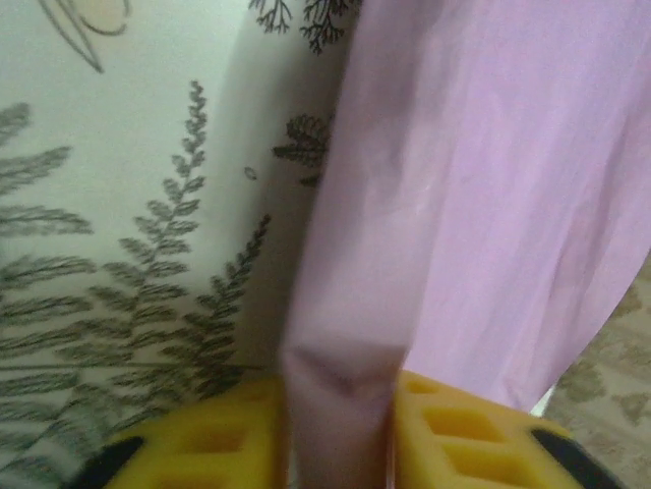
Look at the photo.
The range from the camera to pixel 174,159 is 63 mm.
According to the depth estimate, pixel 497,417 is 68 mm from the camera.
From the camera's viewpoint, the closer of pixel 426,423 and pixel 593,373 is pixel 426,423.
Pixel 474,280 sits 153 mm from the camera.
